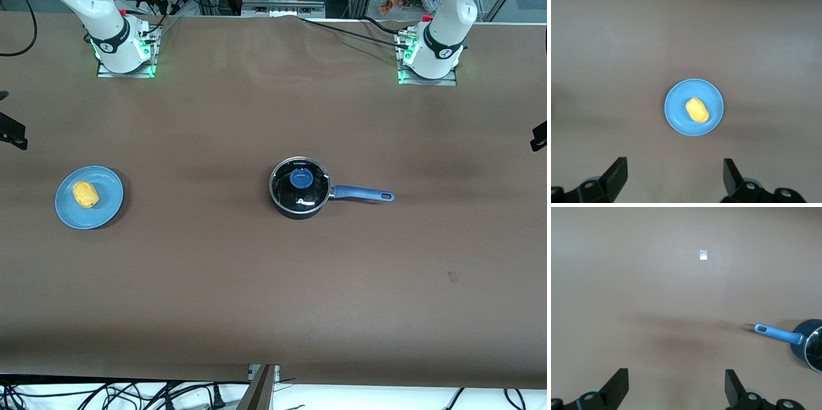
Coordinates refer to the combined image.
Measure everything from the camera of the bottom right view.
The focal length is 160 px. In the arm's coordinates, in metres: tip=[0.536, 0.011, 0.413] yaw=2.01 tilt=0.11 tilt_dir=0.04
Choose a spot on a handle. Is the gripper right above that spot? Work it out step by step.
Handle: pixel (775, 332)
Spot straight below the gripper: (690, 305)
Offset right in the image ≈ 0.256 m
Offset up in the image ≈ -0.069 m
Image right, in the arm's axes = (cos(yaw), sin(yaw)) = (cos(2.01), sin(2.01)) = (-0.425, 0.905)
Image up, in the arm's axes = (-sin(yaw), cos(yaw)) = (-0.905, -0.425)
Move = offset right * image right + offset up * image up = 0.256 * (-0.425, 0.905) + (-0.069) * (-0.905, -0.425) = (-0.046, 0.261) m
Goal = tip + move = (0.536, 0.011) + (-0.046, 0.261) = (0.490, 0.272) m
Distance to move = sqrt((-0.046)^2 + 0.261^2) = 0.265 m
Lined up (within 0.02 m)? 0.265 >= 0.02, so no
